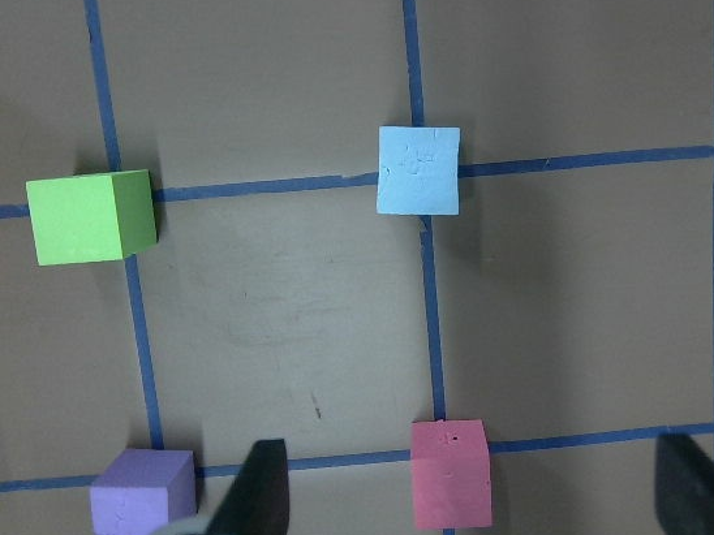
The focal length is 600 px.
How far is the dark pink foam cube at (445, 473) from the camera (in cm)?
46.2
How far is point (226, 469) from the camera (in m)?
0.515
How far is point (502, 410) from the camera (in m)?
0.512
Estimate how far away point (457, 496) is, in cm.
46.9
